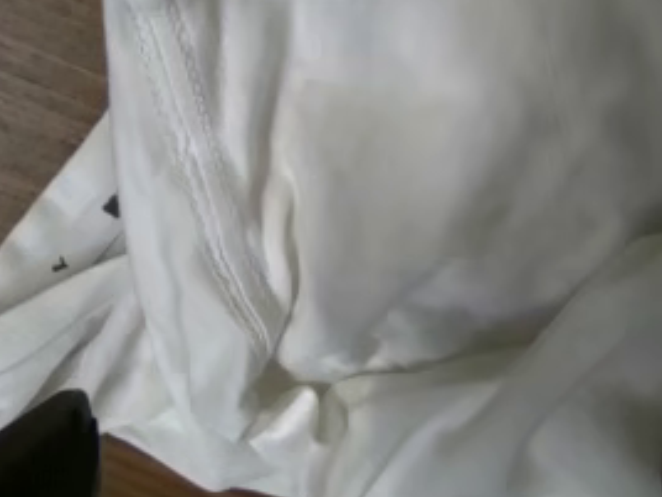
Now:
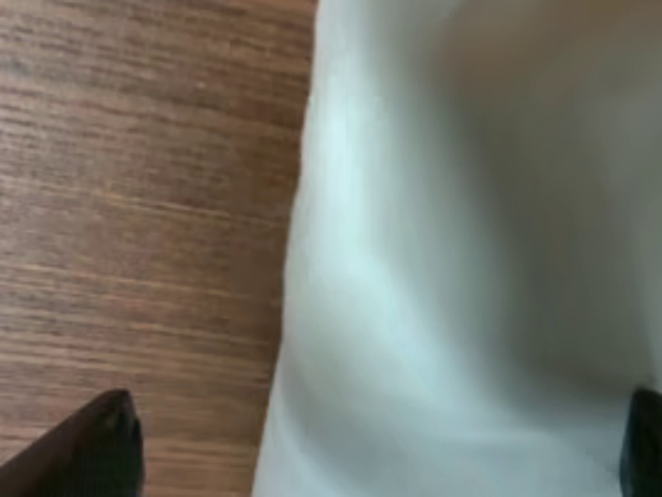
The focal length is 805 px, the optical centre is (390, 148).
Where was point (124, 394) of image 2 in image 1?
on the gripper
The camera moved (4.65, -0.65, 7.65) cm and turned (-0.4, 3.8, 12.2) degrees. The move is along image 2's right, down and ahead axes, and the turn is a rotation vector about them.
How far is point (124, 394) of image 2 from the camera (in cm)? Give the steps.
Match in image 1: it moves with the camera, so can't triangulate
Estimated depth ~ 9.1 cm
